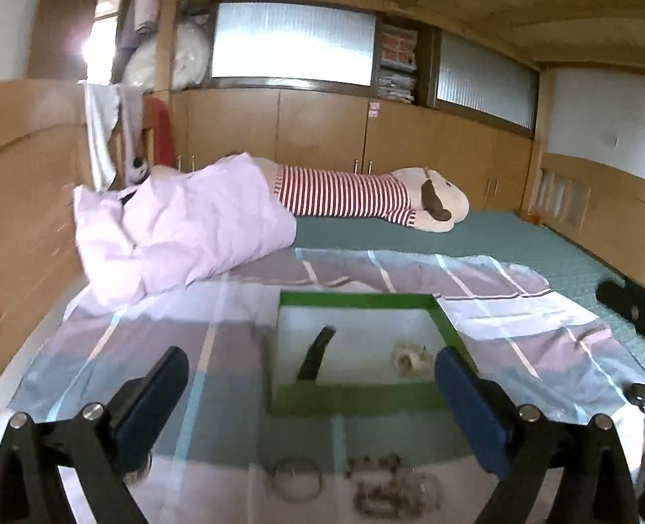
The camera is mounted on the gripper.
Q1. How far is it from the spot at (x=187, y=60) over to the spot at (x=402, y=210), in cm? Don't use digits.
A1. One hundred five centimetres

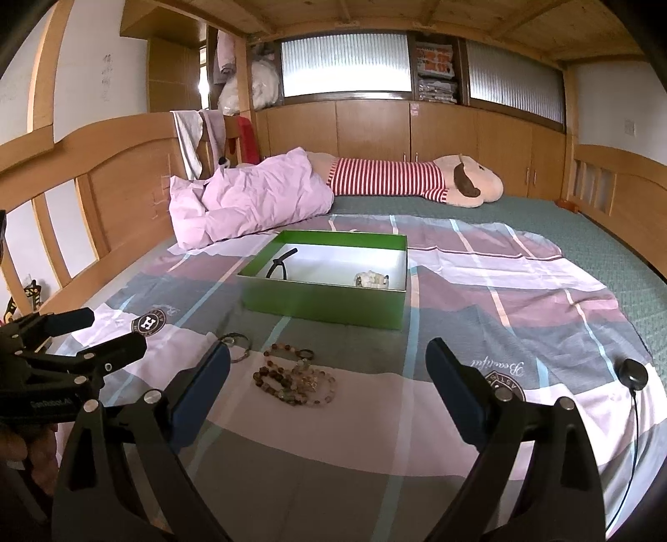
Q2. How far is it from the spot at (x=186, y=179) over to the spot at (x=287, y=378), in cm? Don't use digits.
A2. Seventy-six centimetres

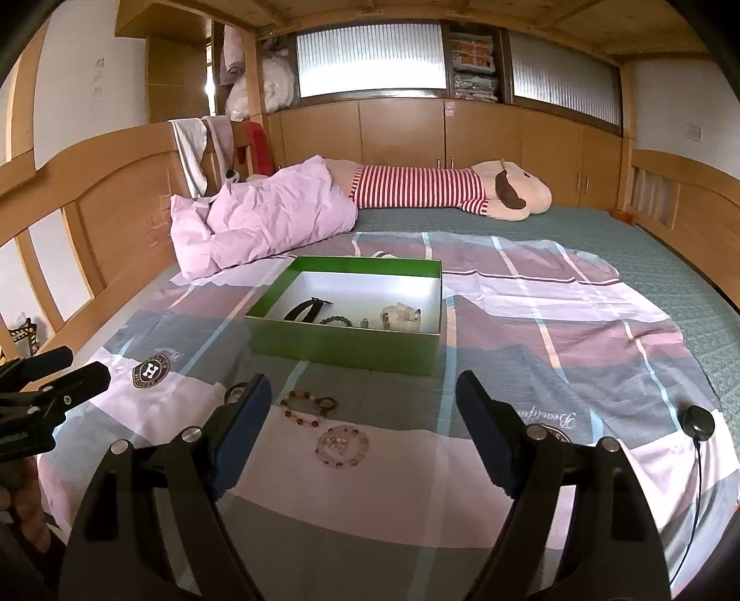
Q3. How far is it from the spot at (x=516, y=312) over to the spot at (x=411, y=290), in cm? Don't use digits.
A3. Twenty centimetres

